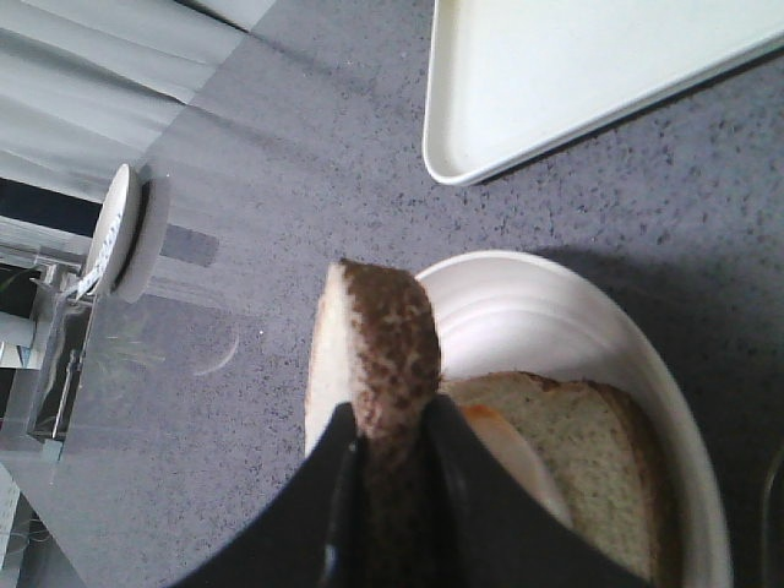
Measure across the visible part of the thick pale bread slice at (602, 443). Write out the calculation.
Real size ≈ 3.0 cm
Edge pixels: (558, 486), (639, 409)
Apparent size = sqrt((639 - 558)^2 + (486 - 409)^2) = 112 px
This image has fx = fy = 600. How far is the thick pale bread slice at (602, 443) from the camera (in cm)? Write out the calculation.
Depth = focal length * real size / apparent size = 600 * 3.0 / 112 = 16.1 cm
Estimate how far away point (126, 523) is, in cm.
54.5
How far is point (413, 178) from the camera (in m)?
0.318
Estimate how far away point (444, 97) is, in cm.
31.0
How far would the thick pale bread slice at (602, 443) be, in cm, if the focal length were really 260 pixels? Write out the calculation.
Depth = focal length * real size / apparent size = 260 * 3.0 / 112 = 7.0 cm
